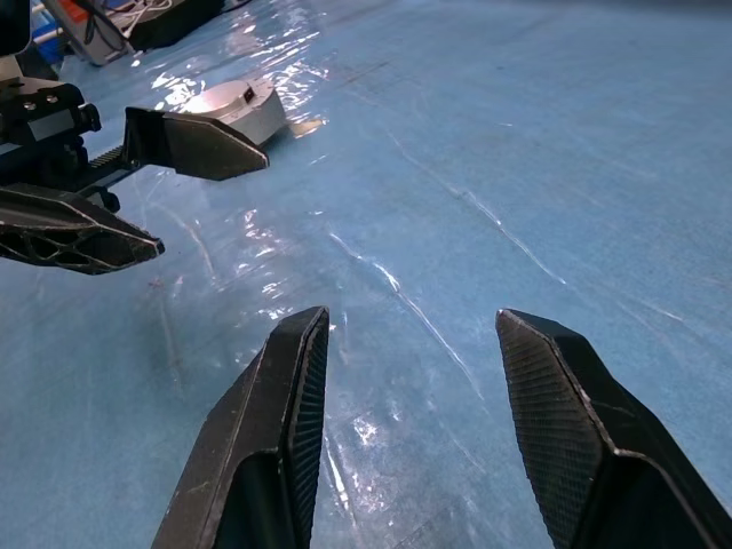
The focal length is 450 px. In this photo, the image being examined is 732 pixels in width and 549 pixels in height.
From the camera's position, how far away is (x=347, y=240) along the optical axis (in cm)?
24.4

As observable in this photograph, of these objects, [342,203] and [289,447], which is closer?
[289,447]

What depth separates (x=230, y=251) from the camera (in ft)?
0.899

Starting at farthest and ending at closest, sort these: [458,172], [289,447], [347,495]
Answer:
[458,172] → [347,495] → [289,447]

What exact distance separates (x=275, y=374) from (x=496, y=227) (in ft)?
0.553

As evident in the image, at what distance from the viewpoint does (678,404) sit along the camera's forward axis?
0.461 ft

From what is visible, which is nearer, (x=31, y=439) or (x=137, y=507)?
(x=137, y=507)

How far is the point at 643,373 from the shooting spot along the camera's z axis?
0.494 feet

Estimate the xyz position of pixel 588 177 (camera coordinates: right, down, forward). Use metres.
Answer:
(0.113, -0.050, 0.222)

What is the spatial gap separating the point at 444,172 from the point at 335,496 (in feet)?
0.598

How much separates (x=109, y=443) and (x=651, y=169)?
27.7cm

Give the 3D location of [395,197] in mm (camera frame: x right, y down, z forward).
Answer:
(20, -46, 258)

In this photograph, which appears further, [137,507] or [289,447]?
[137,507]

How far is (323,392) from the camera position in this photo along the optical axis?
8.9 centimetres

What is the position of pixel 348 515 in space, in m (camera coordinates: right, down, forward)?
(-0.004, 0.077, 0.147)

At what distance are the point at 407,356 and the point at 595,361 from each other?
11.1cm

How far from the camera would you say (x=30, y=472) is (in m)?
0.199

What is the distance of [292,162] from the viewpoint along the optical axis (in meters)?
0.330

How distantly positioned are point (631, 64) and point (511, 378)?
0.910 feet

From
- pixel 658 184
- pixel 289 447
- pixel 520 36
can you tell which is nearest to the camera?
pixel 289 447

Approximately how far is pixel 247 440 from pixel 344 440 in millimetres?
108

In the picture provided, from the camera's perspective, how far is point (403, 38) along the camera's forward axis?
17.69 inches

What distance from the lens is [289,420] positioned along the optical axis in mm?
67
